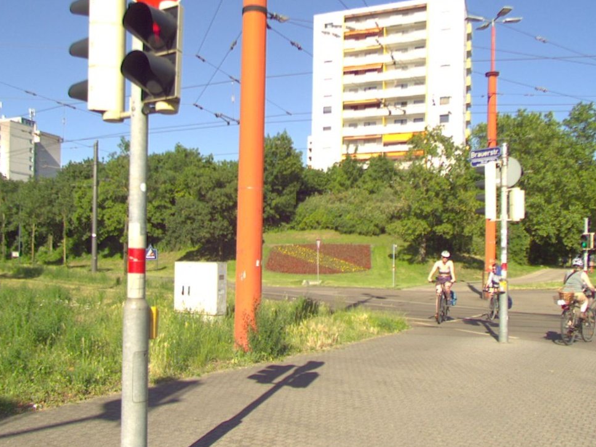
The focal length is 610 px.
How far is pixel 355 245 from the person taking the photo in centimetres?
5698

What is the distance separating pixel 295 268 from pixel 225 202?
8069 millimetres

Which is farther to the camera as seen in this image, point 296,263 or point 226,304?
point 296,263

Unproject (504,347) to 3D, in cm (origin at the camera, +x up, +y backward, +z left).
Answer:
(-213, -1110, -362)

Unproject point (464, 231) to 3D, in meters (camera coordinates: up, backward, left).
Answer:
(-0.66, -49.52, -12.99)

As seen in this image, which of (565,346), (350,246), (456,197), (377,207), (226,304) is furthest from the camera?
(377,207)

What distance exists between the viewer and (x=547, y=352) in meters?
10.5

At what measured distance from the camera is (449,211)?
52126 mm

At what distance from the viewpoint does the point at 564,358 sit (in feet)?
31.6

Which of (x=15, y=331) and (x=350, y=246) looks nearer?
(x=15, y=331)

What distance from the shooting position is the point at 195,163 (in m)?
77.0

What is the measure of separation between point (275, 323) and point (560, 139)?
72.5m

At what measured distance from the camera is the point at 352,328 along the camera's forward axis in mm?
12651

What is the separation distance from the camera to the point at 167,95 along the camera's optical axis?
3523mm

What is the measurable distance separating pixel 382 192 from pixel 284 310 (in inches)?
2215

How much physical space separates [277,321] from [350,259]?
43656 millimetres

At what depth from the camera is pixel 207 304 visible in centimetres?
1265

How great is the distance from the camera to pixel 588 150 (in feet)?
239

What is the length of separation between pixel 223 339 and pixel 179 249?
54.4 m

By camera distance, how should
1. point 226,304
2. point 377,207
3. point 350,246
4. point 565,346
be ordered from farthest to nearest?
point 377,207
point 350,246
point 226,304
point 565,346

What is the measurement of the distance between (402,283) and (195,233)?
56.9 ft

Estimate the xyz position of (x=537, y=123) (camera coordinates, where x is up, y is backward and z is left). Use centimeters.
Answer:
(1188, -7926, -2940)

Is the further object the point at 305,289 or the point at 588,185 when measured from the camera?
the point at 588,185
